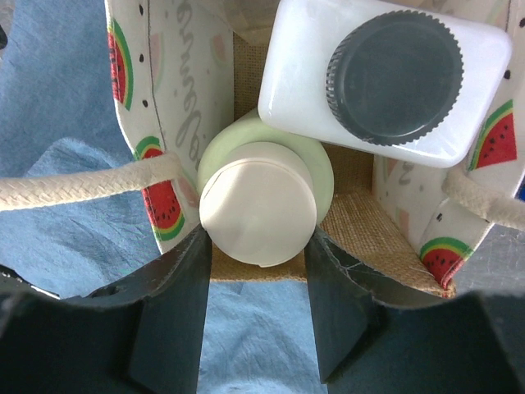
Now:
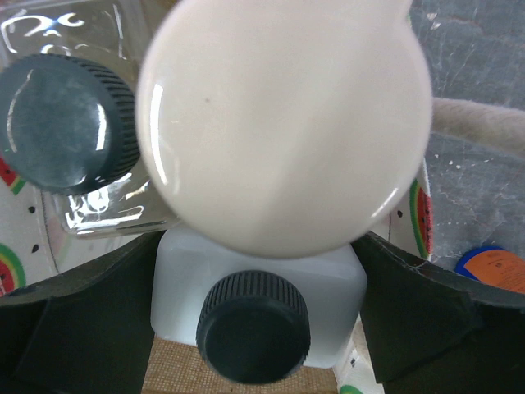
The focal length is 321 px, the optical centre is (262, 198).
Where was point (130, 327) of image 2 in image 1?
on the gripper
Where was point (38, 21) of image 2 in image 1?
out of view
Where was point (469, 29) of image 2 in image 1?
out of view
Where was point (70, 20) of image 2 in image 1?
out of view
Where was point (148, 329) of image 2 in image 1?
on the gripper
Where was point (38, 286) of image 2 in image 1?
on the gripper
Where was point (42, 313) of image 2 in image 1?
on the gripper
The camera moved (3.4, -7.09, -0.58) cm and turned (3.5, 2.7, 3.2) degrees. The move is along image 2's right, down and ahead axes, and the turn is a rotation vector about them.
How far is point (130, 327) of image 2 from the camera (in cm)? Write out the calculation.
In image 1: it moves with the camera, so can't triangulate
Estimated depth: about 10.2 cm
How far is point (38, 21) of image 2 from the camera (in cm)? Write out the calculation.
In image 1: out of view, so can't triangulate
Estimated depth: about 8.7 cm
